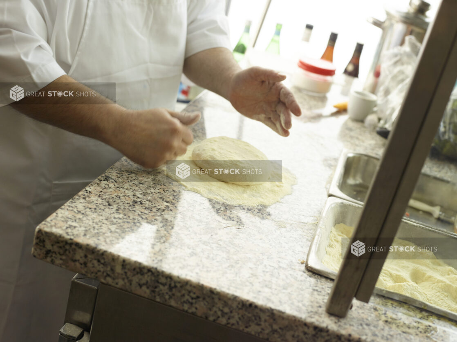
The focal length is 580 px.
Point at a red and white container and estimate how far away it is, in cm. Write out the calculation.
Pixel: (314, 76)
Edge pixels: (293, 74), (332, 76)
Apparent size = sqrt((332 - 293)^2 + (76 - 74)^2) = 39 px
Physical size: about 14.4 cm
Depth = focal length * physical size / apparent size = 580 * 14.4 / 39 = 214.2 cm
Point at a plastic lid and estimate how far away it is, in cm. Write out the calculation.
Pixel: (317, 66)
Edge pixels: (298, 62), (335, 69)
Apparent size = sqrt((335 - 298)^2 + (69 - 62)^2) = 38 px
Physical size: about 13.7 cm
Depth = focal length * physical size / apparent size = 580 * 13.7 / 38 = 209.1 cm
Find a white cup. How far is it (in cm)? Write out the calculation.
Pixel: (360, 104)
Edge pixels: (351, 118), (368, 92)
Apparent size = sqrt((368 - 351)^2 + (118 - 92)^2) = 31 px
Physical size: about 10.6 cm
Depth = focal length * physical size / apparent size = 580 * 10.6 / 31 = 198.3 cm
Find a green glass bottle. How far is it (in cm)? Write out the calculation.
Pixel: (242, 43)
Edge pixels: (236, 61), (249, 20)
Apparent size = sqrt((249 - 236)^2 + (61 - 20)^2) = 43 px
Physical size: about 17.8 cm
Depth = focal length * physical size / apparent size = 580 * 17.8 / 43 = 240.1 cm
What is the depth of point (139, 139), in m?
1.33
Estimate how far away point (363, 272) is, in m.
1.15
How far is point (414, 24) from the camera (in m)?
1.90
